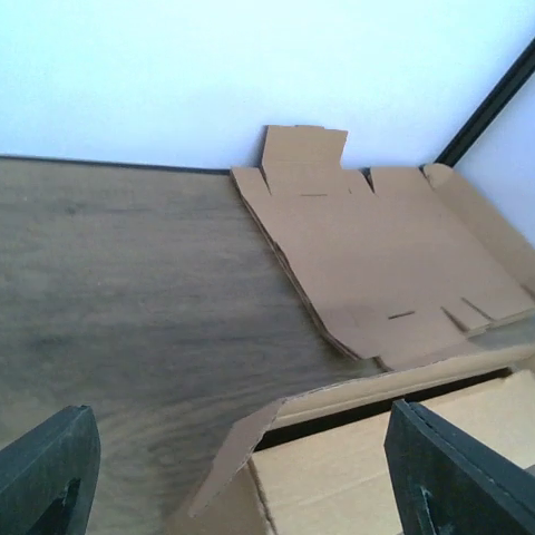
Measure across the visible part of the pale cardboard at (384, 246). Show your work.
Real size ≈ 44.9 cm
Edge pixels: (268, 127), (471, 335)
Size in the image = sqrt((471 - 268)^2 + (335 - 127)^2) = 291 px
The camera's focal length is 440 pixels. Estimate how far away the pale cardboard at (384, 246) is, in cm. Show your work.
Distance = focal length * real size / size in the image = 440 * 44.9 / 291 = 67.9 cm
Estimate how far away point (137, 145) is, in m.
0.651
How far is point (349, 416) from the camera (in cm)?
27.1
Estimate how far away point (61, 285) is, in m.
0.469
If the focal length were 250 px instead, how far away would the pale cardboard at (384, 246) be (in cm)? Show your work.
Distance = focal length * real size / size in the image = 250 * 44.9 / 291 = 38.6 cm
